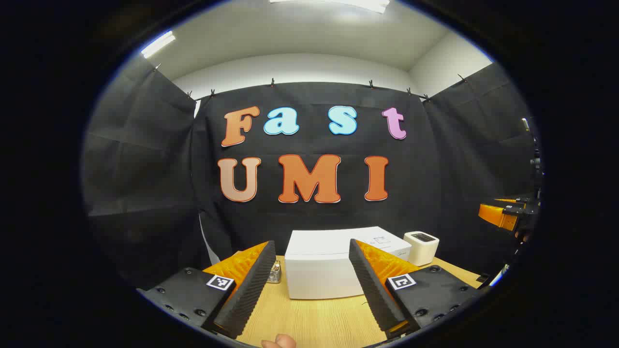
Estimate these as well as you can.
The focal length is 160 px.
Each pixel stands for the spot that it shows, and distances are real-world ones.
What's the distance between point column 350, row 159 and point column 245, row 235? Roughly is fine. 853 mm
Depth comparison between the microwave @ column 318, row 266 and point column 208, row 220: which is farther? point column 208, row 220
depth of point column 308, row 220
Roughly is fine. 874 mm
